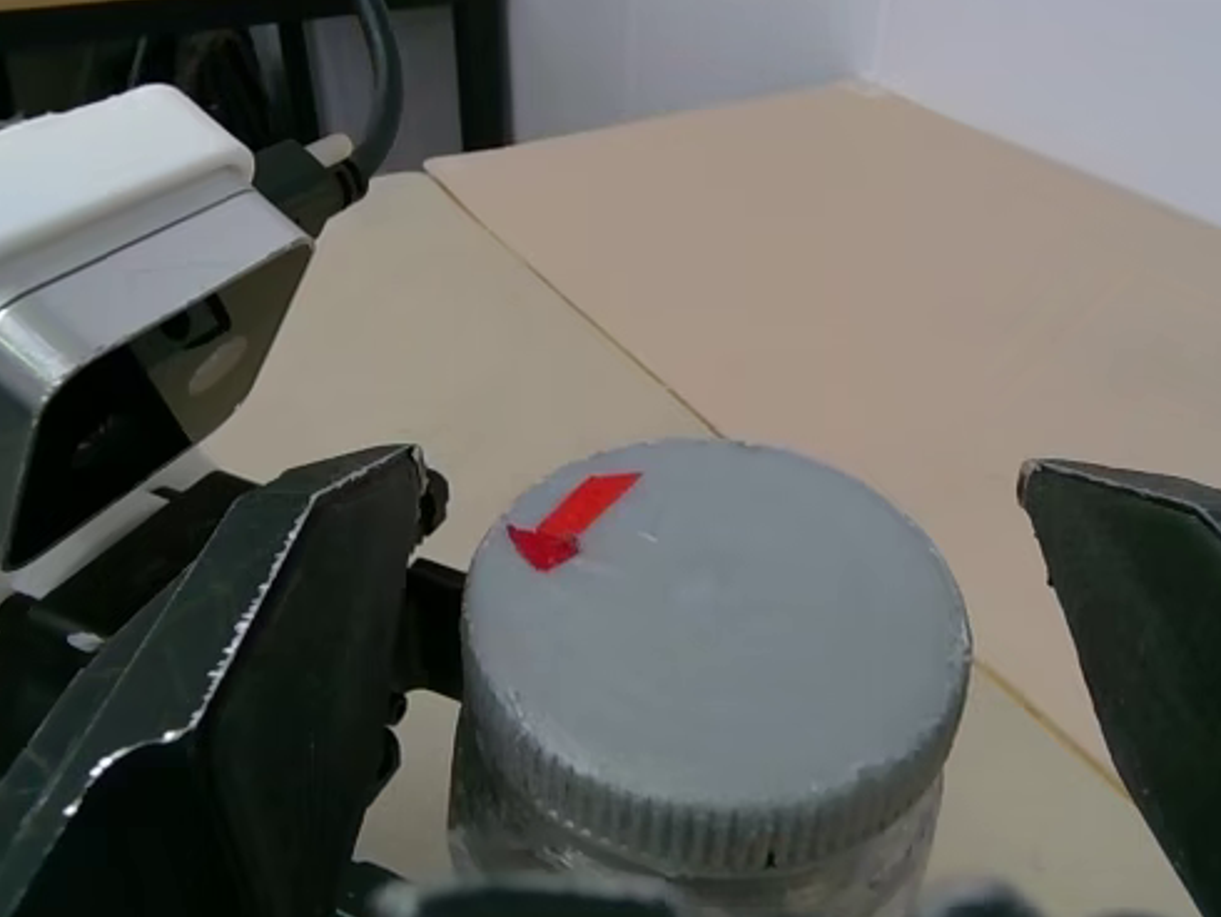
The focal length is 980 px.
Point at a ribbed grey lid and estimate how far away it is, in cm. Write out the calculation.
Position in the image: (723, 693)
Edges: (467, 657), (970, 657)
Apparent size = 970 - 467 = 503 px
Actual size: about 4.4 cm
Depth = focal length * actual size / apparent size = 980 * 4.4 / 503 = 8.6 cm
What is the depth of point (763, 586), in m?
0.088
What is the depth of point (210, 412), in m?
0.143
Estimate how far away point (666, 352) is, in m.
0.472
